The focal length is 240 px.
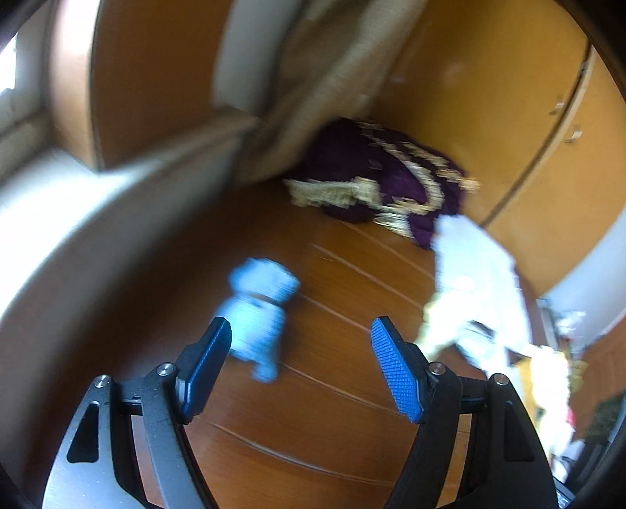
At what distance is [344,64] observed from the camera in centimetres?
16.3

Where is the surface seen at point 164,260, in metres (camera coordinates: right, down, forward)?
(-0.114, 0.003, 0.178)

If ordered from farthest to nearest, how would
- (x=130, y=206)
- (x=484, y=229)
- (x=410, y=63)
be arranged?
(x=484, y=229)
(x=410, y=63)
(x=130, y=206)

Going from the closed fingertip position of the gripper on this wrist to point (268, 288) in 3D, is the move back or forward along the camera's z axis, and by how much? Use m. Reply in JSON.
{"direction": "forward", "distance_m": 0.027}

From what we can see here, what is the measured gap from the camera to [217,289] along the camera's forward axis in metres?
0.180

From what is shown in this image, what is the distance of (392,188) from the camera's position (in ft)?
0.995

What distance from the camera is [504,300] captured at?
1.076 feet

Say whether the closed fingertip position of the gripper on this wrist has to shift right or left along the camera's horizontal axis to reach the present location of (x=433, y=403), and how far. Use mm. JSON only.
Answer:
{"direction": "right", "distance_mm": 39}

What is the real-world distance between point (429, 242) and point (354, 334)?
0.655ft

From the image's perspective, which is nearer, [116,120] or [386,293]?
[116,120]

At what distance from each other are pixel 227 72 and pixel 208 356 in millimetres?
202

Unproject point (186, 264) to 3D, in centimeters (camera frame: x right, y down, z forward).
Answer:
(-9.4, 0.6, 18.4)

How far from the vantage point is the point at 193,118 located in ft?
0.459

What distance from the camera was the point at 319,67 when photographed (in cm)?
18.1

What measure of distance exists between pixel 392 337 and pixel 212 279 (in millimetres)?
144

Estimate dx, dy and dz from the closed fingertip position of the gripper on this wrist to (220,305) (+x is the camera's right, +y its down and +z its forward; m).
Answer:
(-0.060, 0.002, 0.042)

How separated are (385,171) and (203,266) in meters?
0.268

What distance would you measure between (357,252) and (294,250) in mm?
74

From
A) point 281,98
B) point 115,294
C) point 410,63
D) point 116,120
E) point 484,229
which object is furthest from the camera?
point 484,229

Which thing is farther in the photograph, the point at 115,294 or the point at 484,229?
the point at 484,229

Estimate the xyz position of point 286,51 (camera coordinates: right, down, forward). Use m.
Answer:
(-0.016, -0.223, 0.192)

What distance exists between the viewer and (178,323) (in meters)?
0.152

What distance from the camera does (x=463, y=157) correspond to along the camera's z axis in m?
0.410

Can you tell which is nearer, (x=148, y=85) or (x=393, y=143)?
(x=148, y=85)

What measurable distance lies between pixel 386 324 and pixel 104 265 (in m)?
0.170

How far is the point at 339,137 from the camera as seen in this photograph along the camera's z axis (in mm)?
250

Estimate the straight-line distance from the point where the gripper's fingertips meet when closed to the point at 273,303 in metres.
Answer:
0.030
